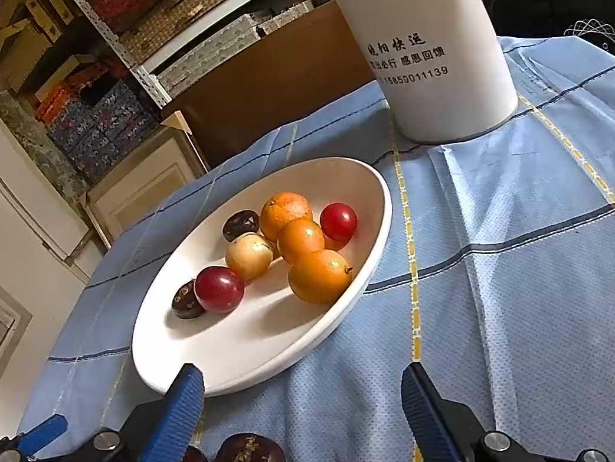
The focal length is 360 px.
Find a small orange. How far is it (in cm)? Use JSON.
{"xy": [287, 205], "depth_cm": 30.1}
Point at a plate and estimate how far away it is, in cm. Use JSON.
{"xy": [244, 347], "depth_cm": 26.5}
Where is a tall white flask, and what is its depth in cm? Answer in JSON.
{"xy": [411, 5], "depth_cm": 23.3}
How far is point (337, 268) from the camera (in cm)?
22.7
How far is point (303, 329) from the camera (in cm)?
24.4
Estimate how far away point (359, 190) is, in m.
0.297
